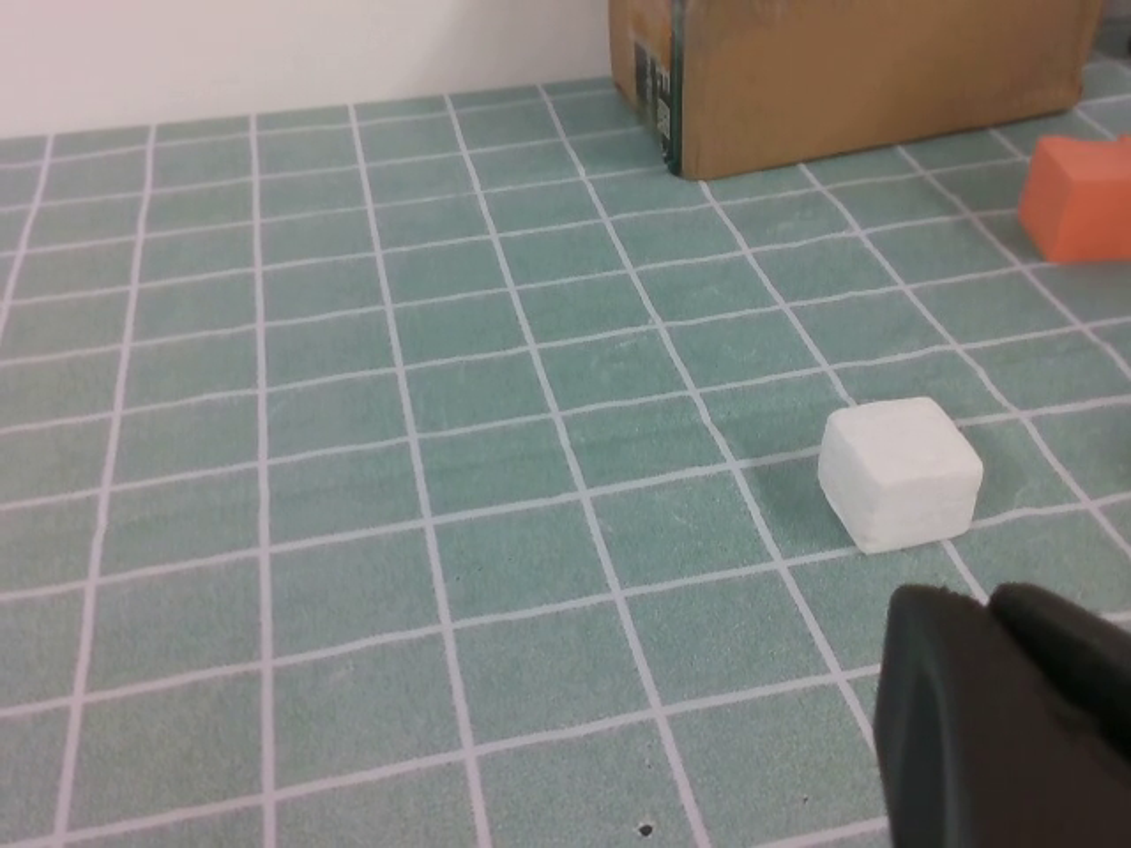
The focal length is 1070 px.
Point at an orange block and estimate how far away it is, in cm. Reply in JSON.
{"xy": [1078, 200], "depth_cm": 41.1}
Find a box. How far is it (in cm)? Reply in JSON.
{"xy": [847, 69], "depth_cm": 46.7}
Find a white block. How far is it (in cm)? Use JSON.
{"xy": [898, 470], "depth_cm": 30.5}
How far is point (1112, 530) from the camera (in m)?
0.324
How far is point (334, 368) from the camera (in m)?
0.402
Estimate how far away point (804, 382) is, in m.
0.382
